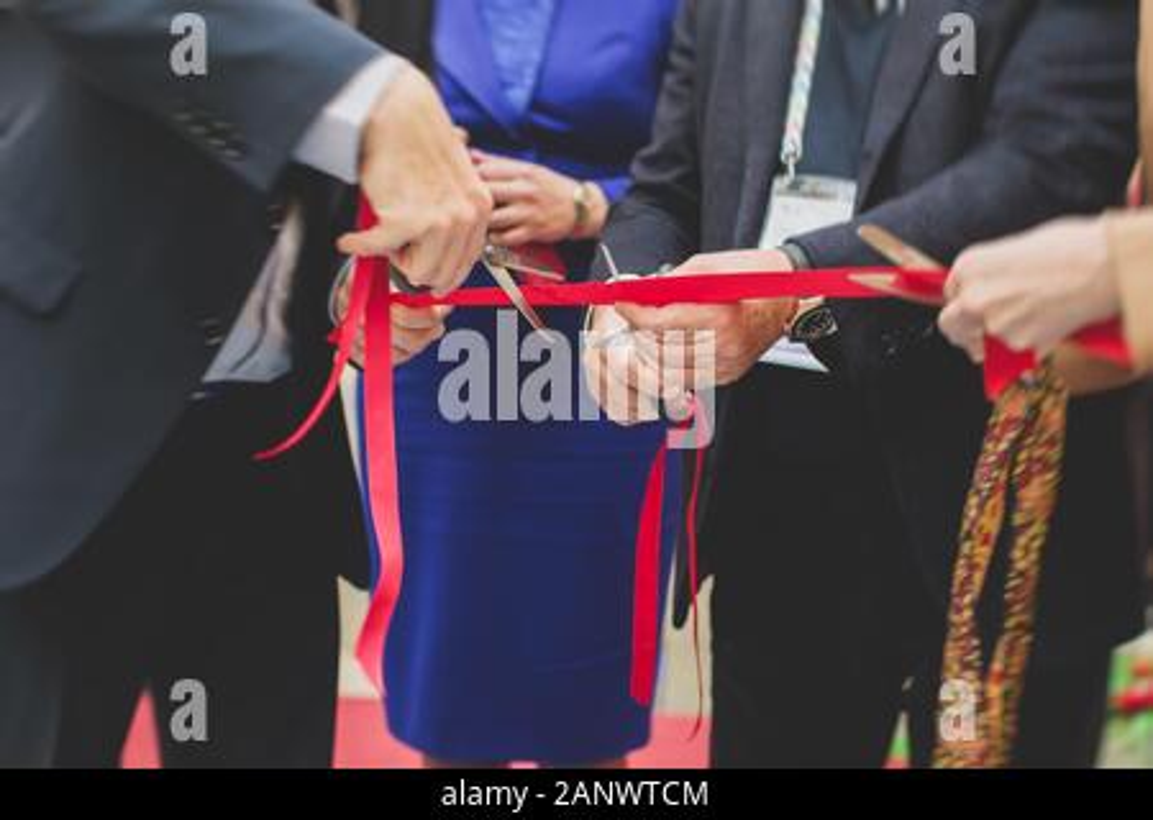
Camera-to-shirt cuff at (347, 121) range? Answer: about 1.59 meters
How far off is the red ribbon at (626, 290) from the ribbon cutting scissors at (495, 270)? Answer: about 0.16 meters
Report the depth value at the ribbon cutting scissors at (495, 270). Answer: about 1.73 meters
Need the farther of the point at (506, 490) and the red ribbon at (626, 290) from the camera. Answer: the point at (506, 490)
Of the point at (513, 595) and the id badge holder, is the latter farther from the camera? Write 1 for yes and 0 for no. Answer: 0
